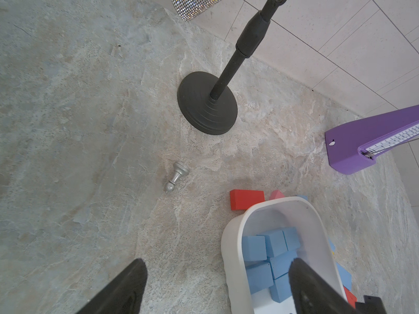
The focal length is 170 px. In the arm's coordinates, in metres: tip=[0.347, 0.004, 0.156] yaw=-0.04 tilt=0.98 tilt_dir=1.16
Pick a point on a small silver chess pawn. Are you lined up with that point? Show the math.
Small silver chess pawn: pixel (177, 176)
Where the gripper would land if it went straight down: (163, 255)
Error right in the picture ≈ 0.004 m
Error up in the picture ≈ 0.089 m
Picture right, in the arm's axes = (cos(yaw), sin(yaw)) = (cos(-0.04), sin(-0.04)) = (0.999, -0.040)
Picture up, in the arm's axes = (-sin(yaw), cos(yaw)) = (0.040, 0.999)
Move = error right × picture right + error up × picture up = 0.004 × (0.999, -0.040) + 0.089 × (0.040, 0.999) = (0.008, 0.089) m
Target = tip + move = (0.347, 0.004) + (0.008, 0.089) = (0.355, 0.093) m
Length of the move = √(0.008² + 0.089²) = 0.089 m
Lined up (within 0.02 m)? 0.089 ≥ 0.02, so no
